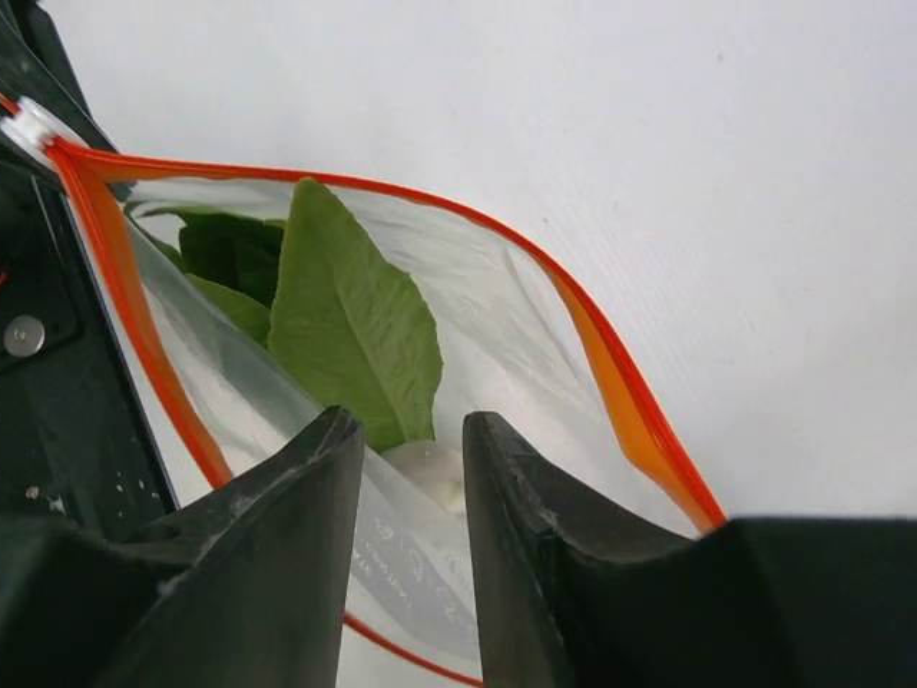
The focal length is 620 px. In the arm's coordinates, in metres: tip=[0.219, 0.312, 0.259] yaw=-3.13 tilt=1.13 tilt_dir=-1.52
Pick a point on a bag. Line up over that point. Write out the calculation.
Bag: pixel (538, 364)
Going straight down, the gripper lands at: (448, 467)
Offset right in the image ≈ 0.059 m
Offset up in the image ≈ 0.064 m
Image right, in the arm's axes = (cos(yaw), sin(yaw)) = (cos(-3.13), sin(-3.13)) = (-1.000, -0.012)
Image up, in the arm's axes = (-sin(yaw), cos(yaw)) = (0.012, -1.000)
Move = offset right * image right + offset up * image up = 0.059 * (-1.000, -0.012) + 0.064 * (0.012, -1.000) = (-0.058, -0.065) m
Goal = tip + move = (0.219, 0.312) + (-0.058, -0.065) = (0.161, 0.247) m
Distance to move = sqrt((-0.058)^2 + (-0.065)^2) = 0.087 m
Lined up before the move (within 0.02 m)? 0.087 >= 0.02, so no
